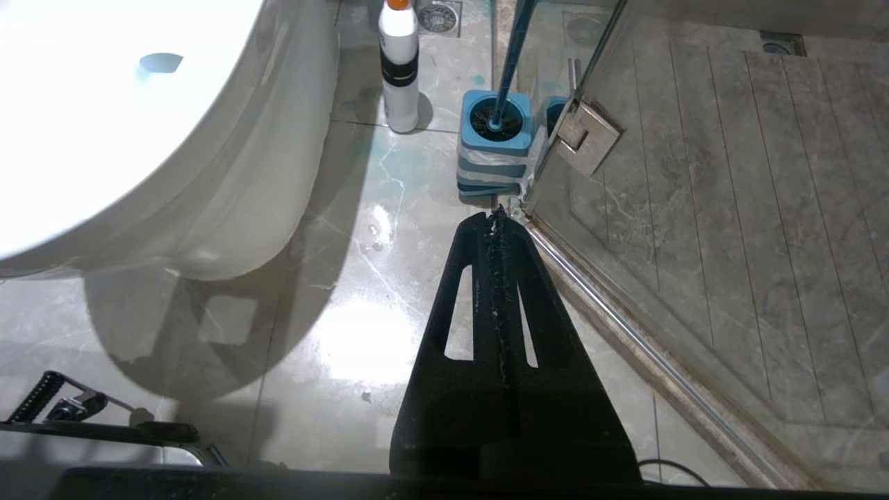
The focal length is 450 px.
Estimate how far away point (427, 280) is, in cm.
72.4
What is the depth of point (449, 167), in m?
0.80
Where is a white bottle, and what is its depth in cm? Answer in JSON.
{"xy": [399, 39], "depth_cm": 62.4}
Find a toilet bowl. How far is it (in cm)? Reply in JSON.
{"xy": [168, 92], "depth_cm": 35.6}
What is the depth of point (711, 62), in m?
0.36
